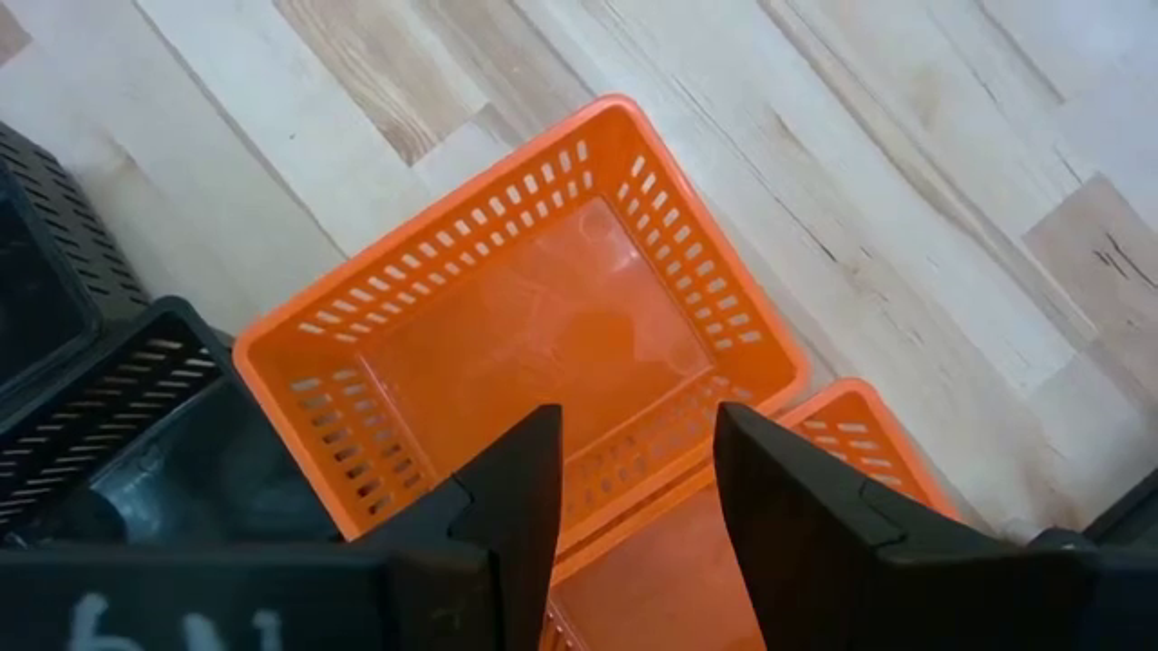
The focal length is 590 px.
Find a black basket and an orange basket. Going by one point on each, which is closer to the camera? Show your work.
Black basket: pixel (46, 208), depth ≈ 20.8 cm
Orange basket: pixel (561, 290), depth ≈ 24.1 cm
Depths: 20.8 < 24.1
Closer to the camera: black basket
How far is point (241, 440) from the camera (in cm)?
24.1
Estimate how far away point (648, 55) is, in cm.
24.4
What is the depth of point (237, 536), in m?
0.240
